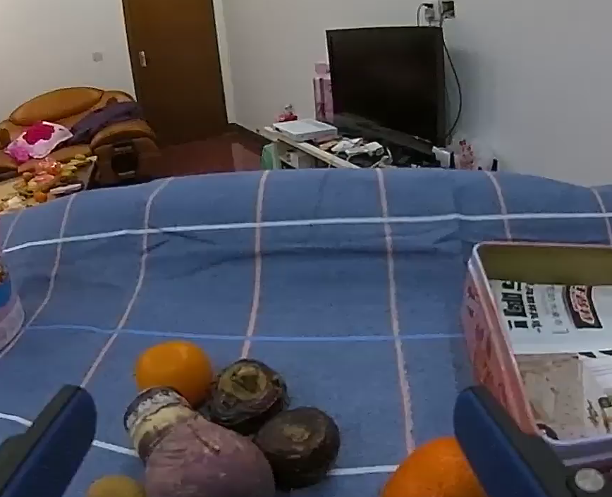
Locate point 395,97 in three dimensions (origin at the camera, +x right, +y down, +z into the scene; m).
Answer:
(0.363, -0.604, 1.636)

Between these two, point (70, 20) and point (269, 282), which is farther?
point (70, 20)

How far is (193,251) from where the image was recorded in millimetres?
307

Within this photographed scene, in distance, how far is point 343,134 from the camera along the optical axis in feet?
6.62

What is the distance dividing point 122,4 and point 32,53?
96.6 cm

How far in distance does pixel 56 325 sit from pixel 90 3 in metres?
4.19

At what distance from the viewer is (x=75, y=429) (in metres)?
0.08

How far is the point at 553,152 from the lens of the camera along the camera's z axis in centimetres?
118.4

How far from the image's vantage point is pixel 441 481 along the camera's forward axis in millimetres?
120

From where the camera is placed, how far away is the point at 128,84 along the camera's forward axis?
3680mm

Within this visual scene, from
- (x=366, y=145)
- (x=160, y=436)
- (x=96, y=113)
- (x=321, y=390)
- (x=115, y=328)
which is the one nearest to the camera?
(x=160, y=436)

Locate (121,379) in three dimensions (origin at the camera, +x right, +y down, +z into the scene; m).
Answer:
(-0.105, 0.075, 0.223)

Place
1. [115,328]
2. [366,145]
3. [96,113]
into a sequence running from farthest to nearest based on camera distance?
[96,113], [366,145], [115,328]

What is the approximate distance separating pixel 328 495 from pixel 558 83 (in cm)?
134.7

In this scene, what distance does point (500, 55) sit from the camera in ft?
4.13

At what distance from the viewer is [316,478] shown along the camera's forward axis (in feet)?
0.53

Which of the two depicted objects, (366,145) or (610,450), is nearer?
(610,450)

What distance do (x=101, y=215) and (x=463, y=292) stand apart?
0.932 ft

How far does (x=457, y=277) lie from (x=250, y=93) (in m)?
3.72

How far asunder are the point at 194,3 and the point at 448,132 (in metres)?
3.30

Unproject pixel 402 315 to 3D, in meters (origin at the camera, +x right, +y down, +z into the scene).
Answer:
(0.061, 0.042, 0.266)

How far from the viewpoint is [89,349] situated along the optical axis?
0.812 ft

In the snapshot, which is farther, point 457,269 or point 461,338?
point 457,269
